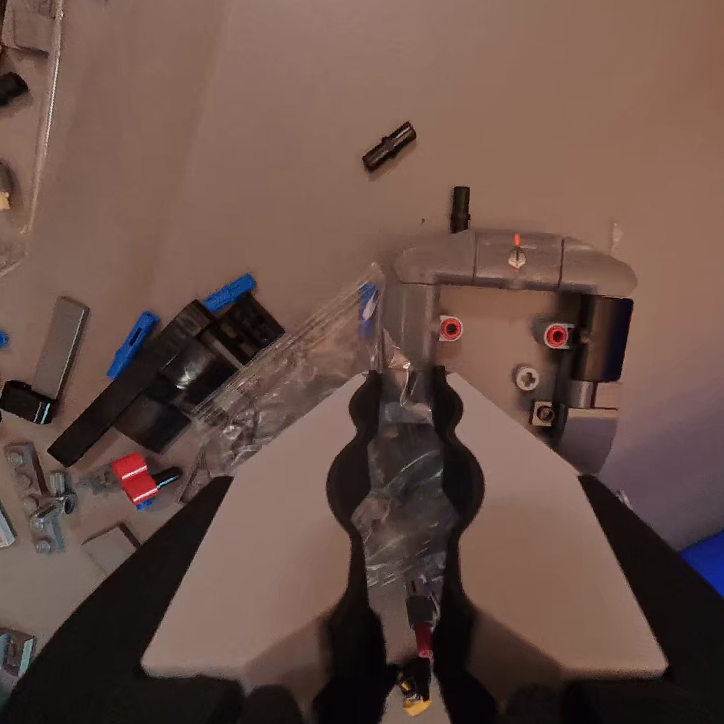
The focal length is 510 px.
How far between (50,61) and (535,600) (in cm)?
18.0

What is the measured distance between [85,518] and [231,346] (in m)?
0.08

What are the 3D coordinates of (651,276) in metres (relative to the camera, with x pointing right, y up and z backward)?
(0.091, 0.025, -0.156)

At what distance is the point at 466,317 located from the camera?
16.1 cm

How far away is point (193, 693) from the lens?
5.8 centimetres

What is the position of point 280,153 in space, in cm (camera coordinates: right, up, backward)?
(-2.2, 5.8, -15.8)

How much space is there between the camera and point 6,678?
7.74 inches

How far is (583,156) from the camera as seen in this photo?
15.2cm

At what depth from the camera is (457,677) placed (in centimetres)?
17.9

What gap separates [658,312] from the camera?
0.517ft

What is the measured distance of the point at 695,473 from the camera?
0.17 meters

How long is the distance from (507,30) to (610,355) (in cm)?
9.3

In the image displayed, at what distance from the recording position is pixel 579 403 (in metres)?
0.15

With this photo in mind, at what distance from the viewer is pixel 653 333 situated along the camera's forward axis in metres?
0.16

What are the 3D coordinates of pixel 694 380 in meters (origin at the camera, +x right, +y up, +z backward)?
(0.111, -0.007, -0.160)
